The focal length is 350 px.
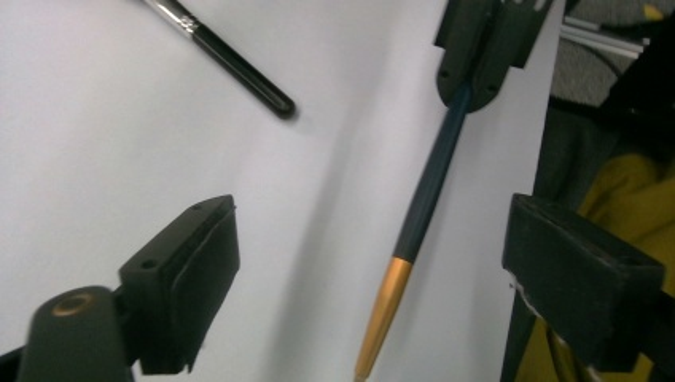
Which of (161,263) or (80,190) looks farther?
(80,190)

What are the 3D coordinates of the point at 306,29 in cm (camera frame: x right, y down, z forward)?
(-1.9, -9.7, 20.7)

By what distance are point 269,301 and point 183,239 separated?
0.308 feet

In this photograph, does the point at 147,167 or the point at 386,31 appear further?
the point at 386,31

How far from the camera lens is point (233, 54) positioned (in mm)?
186

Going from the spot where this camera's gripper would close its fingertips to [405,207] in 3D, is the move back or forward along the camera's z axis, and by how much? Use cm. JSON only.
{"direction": "forward", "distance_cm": 6.1}

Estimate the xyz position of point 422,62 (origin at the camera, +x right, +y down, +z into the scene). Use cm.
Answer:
(5.0, -7.6, 20.4)

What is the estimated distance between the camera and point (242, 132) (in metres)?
0.182

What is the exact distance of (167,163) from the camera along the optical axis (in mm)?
175

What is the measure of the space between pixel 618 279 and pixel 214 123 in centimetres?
17.6

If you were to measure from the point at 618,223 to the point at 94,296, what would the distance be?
0.973ft

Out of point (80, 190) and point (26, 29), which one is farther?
point (26, 29)

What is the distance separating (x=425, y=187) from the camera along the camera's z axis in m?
0.112

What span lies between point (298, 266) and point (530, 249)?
10.4 centimetres

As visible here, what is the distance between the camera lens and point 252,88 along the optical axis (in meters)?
0.182

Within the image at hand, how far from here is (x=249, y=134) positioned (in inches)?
7.18

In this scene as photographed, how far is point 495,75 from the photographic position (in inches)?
4.64

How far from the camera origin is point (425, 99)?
0.643 ft

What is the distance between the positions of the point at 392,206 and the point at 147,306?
0.129m

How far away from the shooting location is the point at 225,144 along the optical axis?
0.180 meters

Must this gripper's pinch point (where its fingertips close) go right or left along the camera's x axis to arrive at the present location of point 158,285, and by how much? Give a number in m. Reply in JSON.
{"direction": "left", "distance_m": 0.041}

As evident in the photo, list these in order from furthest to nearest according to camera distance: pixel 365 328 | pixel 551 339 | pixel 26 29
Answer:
pixel 551 339 > pixel 26 29 > pixel 365 328

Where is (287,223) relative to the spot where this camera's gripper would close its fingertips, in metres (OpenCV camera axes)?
(-0.034, 0.008, 0.055)

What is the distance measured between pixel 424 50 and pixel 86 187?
19.8 cm

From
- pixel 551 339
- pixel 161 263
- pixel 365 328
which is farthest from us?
pixel 551 339

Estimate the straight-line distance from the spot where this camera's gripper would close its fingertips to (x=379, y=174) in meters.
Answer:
0.069

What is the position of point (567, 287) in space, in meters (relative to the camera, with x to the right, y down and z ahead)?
(0.049, 0.020, 0.073)
